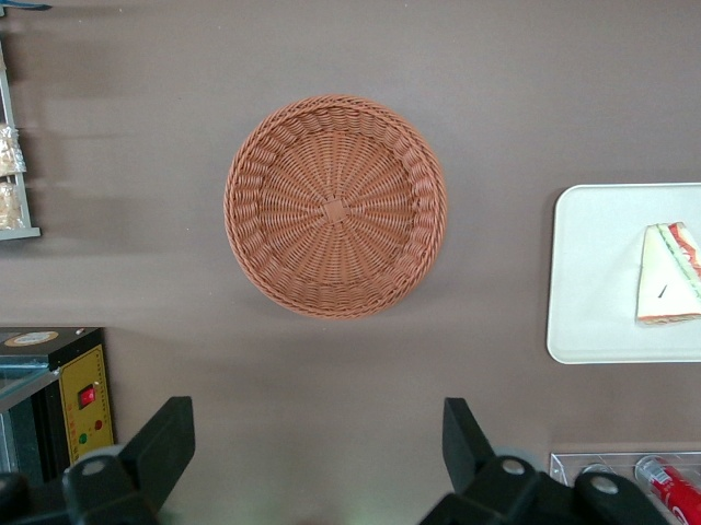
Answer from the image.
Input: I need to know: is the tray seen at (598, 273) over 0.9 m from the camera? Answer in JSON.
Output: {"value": false}
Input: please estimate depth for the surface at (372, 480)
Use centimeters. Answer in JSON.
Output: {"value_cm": 68.2}
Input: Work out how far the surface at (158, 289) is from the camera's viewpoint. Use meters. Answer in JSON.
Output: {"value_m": 0.634}
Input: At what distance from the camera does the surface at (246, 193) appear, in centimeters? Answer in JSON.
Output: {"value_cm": 57.6}
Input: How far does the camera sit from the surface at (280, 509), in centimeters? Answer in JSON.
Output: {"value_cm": 69.4}
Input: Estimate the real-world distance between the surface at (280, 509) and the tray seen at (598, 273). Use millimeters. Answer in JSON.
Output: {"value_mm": 619}
